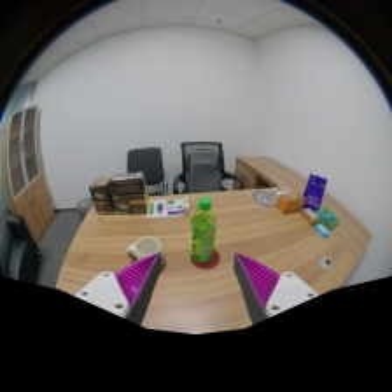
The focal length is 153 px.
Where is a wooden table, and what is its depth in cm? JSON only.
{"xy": [193, 301], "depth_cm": 31.0}
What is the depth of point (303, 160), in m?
1.12
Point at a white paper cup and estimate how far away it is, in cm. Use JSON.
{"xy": [146, 251], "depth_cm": 41.5}
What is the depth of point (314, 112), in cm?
84.3
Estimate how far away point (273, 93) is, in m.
1.27
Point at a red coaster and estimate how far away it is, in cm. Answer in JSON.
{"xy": [209, 265], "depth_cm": 41.4}
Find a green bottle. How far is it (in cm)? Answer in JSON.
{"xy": [203, 233], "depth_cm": 36.7}
